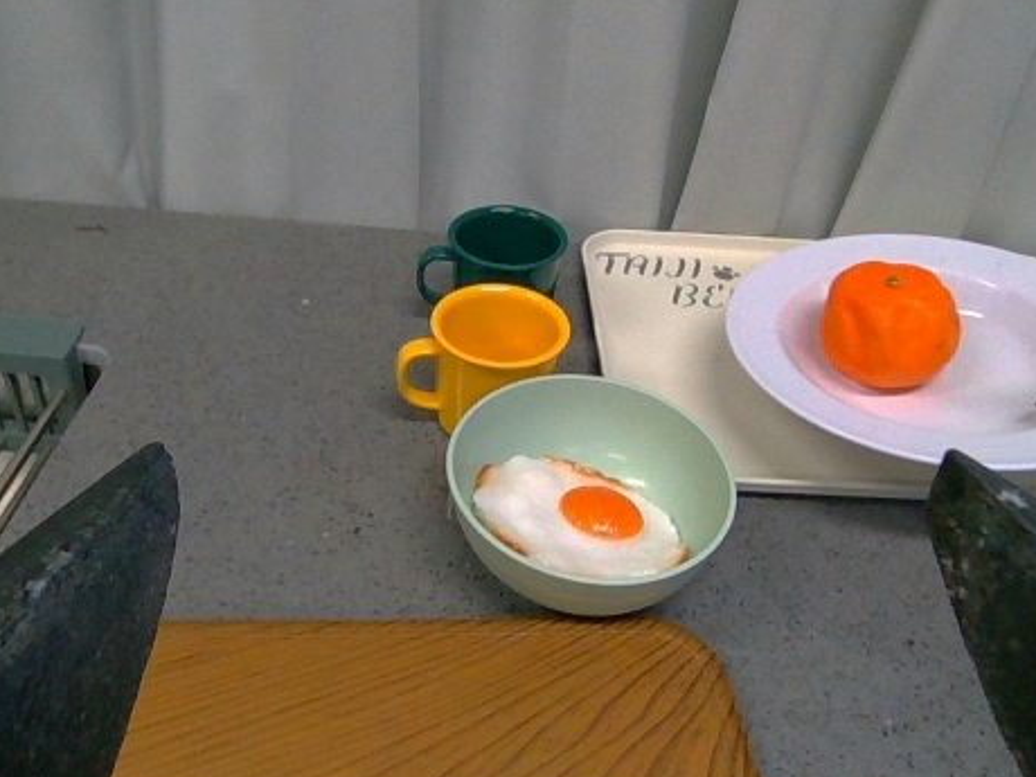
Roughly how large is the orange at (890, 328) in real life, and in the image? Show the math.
Real size ~ 7.7 cm
Opposite edges: (890, 262), (890, 393)
Apparent size = 393 - 262 = 131 px
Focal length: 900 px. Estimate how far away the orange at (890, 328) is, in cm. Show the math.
Depth = focal length * real size / apparent size = 900 * 7.7 / 131 = 52.9 cm
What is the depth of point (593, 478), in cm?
46.2
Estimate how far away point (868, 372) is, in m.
0.521
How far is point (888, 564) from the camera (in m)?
0.456
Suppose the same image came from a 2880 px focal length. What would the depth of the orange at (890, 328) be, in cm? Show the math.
Depth = focal length * real size / apparent size = 2880 * 7.7 / 131 = 169.3 cm
